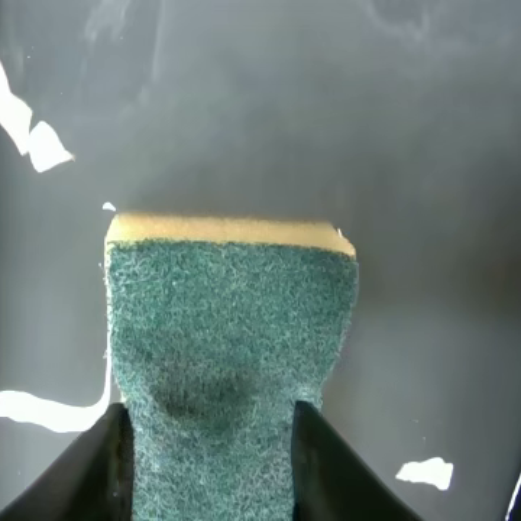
Q1. Estimate how far the sponge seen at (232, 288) sits to the left or right of the gripper tips. (in centimetres) Answer in JSON. Use signs: + is right.
A1. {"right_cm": 0.5}

Q2. Forward distance along the tool axis, fingertips to the sponge? (in centimetres) Answer in JSON.
A2. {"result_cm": 1.4}

Q3. Check the wrist cam and decide if the hand goes up or down to aim at the sponge. Answer in JSON.
A3. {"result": "up"}

